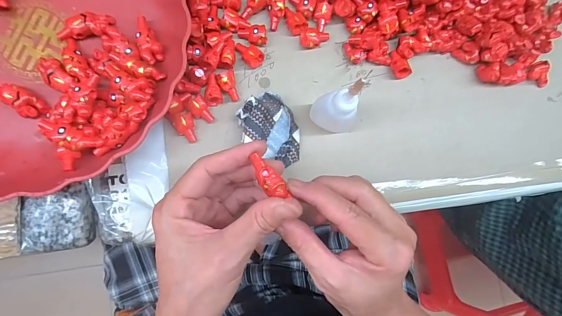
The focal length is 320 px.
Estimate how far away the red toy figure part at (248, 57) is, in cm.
27.9
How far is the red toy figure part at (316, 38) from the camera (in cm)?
28.7
